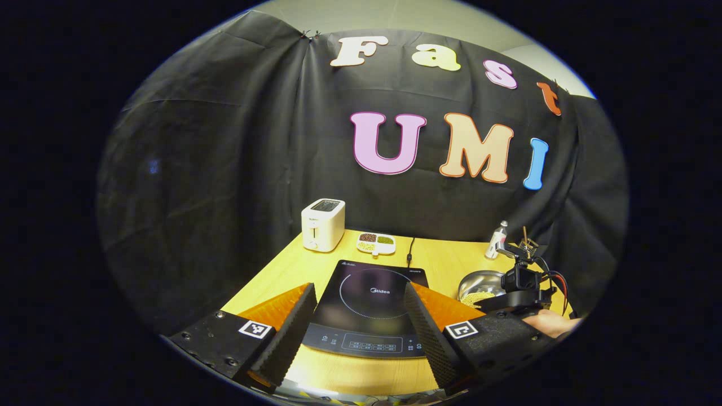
[INFO] which nearer the pot at (478, 285) vs the surface at (334, 330): the surface at (334, 330)
[INFO] distance from camera to the surface at (476, 171): 63.4 centimetres
[INFO] depth of the surface at (308, 143): 75.4 centimetres
[INFO] lens-to-surface at (263, 141) distance: 63.8 centimetres
[INFO] lens-to-surface at (408, 278) distance: 45.2 centimetres
[INFO] excess range of the surface at (326, 84) relative to the surface at (436, 285): 18.3 centimetres
